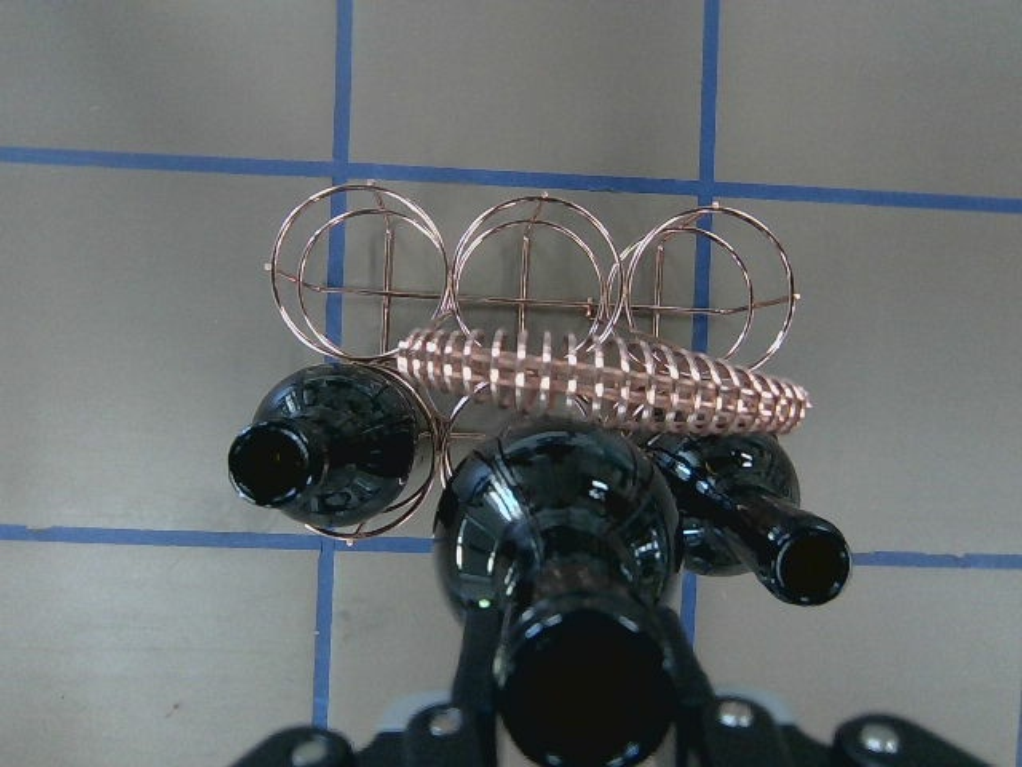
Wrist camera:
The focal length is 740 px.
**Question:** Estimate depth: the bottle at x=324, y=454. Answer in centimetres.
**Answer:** around 23cm

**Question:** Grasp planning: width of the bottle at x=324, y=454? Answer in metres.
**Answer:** around 0.07m

